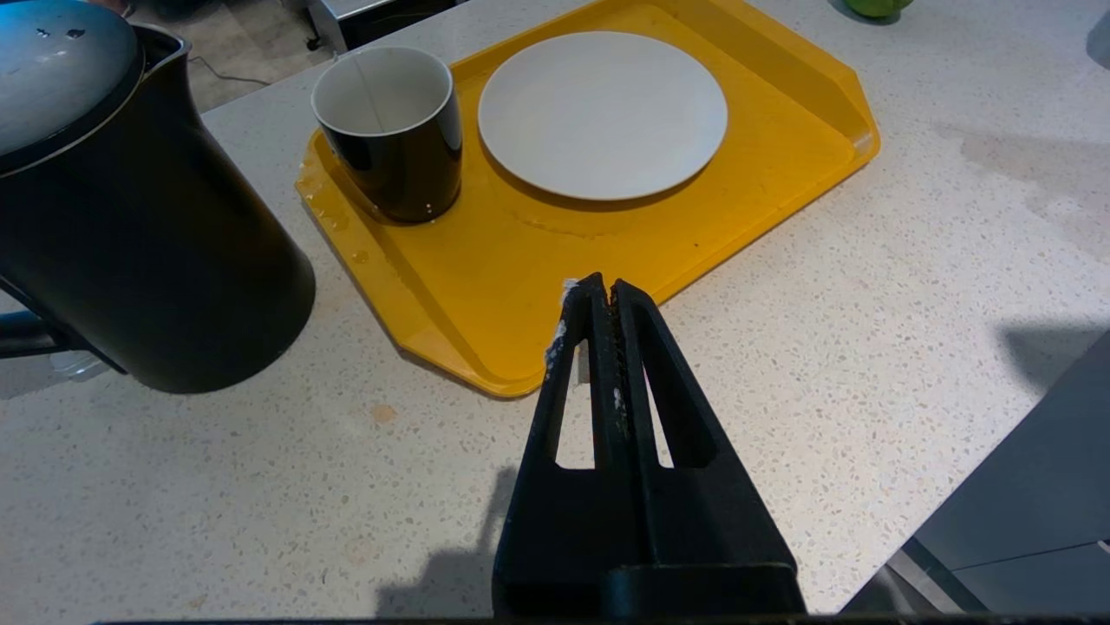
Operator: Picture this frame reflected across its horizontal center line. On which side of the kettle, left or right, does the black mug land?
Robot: Right
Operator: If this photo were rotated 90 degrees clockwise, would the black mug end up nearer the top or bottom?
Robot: Top
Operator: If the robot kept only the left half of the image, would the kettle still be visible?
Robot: Yes
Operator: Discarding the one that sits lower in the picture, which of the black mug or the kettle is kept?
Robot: The black mug
